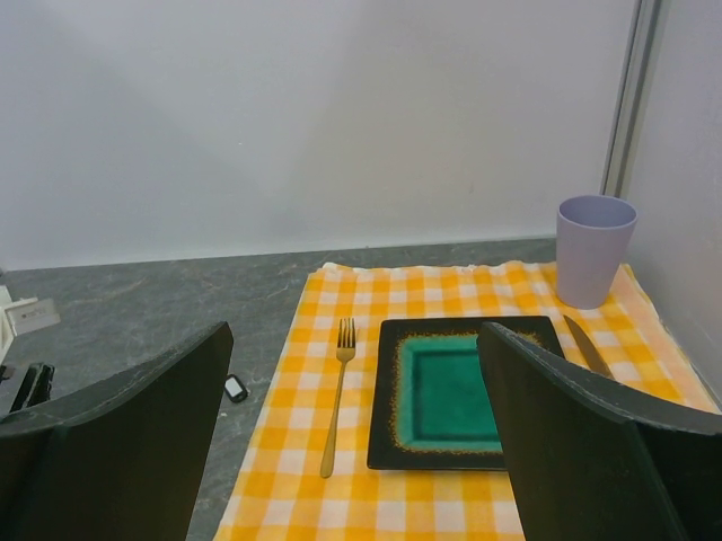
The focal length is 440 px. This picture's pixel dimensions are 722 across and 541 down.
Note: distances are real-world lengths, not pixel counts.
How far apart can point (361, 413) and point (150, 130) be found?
0.57m

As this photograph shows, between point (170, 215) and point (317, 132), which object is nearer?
point (317, 132)

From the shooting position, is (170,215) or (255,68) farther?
(170,215)

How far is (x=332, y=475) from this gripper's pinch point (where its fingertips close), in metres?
0.32

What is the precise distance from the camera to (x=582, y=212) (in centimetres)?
55.3

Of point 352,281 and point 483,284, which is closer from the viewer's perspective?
point 483,284

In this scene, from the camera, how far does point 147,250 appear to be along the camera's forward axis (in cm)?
85.3

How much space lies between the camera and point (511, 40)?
60.0 centimetres

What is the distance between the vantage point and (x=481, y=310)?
58.4 cm

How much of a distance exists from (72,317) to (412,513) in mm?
626

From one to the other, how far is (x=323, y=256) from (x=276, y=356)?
241 mm

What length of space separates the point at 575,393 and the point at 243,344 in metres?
0.56

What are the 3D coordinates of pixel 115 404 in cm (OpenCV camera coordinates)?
(-4.6, 2.5, 8.2)

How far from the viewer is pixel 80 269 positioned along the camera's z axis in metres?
0.85

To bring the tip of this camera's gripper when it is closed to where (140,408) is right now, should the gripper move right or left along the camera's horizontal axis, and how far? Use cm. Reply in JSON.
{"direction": "left", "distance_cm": 4.2}

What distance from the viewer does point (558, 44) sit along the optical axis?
1.959ft

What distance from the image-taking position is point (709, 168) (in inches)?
18.99

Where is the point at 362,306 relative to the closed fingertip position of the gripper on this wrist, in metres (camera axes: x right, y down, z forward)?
(0.007, 0.028, 0.479)

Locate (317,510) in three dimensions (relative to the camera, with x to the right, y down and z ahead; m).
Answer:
(-0.037, 0.213, 0.392)

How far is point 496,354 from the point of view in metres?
0.13

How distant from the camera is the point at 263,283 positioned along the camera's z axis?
717 mm

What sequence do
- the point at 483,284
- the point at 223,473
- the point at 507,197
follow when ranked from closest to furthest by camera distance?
the point at 223,473 < the point at 483,284 < the point at 507,197

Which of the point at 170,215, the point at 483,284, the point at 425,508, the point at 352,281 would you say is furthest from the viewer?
the point at 170,215

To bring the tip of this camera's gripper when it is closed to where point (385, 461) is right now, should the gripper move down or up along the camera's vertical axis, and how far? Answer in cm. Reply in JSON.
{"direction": "down", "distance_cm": 15.5}

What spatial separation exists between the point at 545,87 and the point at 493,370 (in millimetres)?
618

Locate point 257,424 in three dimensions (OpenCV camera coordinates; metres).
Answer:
(-0.109, 0.165, 0.476)

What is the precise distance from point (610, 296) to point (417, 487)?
1.200ft
